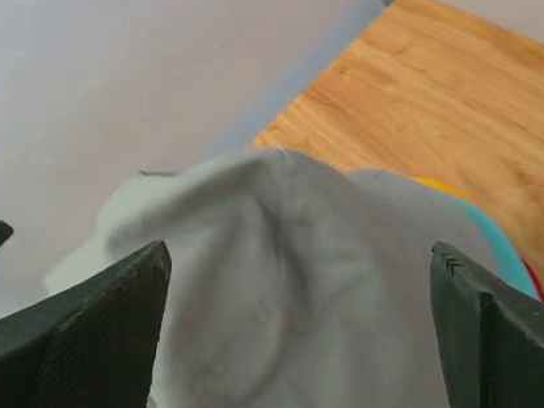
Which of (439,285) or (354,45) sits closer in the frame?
(439,285)

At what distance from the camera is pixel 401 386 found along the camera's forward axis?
0.23 m

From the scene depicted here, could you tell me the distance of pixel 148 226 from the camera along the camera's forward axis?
0.23 meters

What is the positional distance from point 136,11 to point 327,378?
0.59 metres

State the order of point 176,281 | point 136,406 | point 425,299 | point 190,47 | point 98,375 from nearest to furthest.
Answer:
point 98,375 → point 136,406 → point 176,281 → point 425,299 → point 190,47

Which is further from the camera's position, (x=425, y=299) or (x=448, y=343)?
(x=425, y=299)

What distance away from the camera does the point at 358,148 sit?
0.67 meters

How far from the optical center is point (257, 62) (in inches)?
31.28

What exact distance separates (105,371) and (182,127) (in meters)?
0.72

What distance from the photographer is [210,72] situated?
30.58 inches

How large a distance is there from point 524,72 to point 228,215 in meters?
0.47

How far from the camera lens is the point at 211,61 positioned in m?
0.77

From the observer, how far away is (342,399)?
226 millimetres

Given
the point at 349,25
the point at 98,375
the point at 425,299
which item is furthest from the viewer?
the point at 349,25

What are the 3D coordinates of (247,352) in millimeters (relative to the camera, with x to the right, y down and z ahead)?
(-9, 58, 227)

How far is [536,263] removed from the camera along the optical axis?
1.514ft

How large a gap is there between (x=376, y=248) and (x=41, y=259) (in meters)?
0.69

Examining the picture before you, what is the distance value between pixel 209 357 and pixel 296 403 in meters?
0.04

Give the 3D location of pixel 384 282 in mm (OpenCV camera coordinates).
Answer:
(49, 34, 239)

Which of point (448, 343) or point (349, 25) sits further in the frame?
point (349, 25)

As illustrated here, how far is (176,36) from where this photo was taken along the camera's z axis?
0.73 meters

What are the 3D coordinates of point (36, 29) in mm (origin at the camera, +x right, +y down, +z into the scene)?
(-273, -203, 673)

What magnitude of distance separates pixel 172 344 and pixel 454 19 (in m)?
0.60
